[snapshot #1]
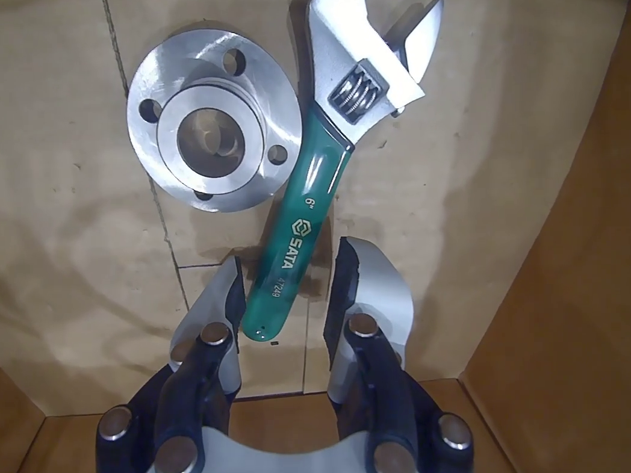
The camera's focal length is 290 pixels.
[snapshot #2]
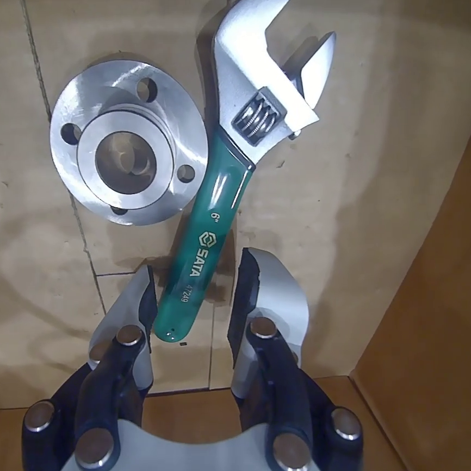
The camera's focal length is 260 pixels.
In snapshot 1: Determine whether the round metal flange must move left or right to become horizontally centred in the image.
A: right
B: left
A
